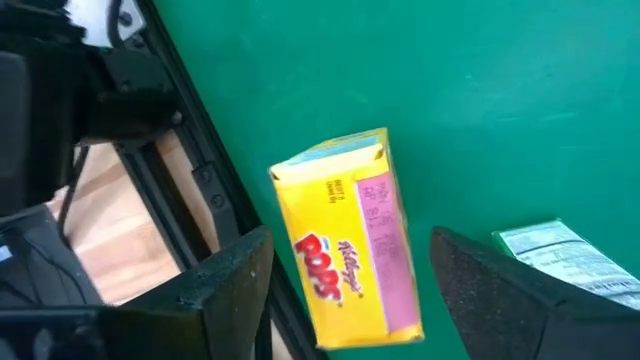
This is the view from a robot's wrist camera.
Prompt: What's the range from the camera to the yellow box at [349, 240]? No need to be exact.
Response: Estimated at 124 millimetres.

Prompt: how far away is the spot at [211, 65] from the camera in this shot
No need to be exact.
Response: The spot at [211, 65] sits about 244 millimetres away.

Prompt: Could you estimate how far the spot at [222, 189] is from the camera? No need to be exact.
Response: About 237 millimetres from the camera.

Prompt: closer to camera: the spot at [153, 98] or the spot at [513, 330]?
Response: The spot at [513, 330] is nearer.

Prompt: The spot at [488, 298] or the spot at [136, 85], farther from camera?
Response: Probably the spot at [136, 85].

Prompt: Judging from the image, how far is the yellow box at [349, 240] from the spot at [488, 298]? No need to be exact.
Response: 57 millimetres or so.

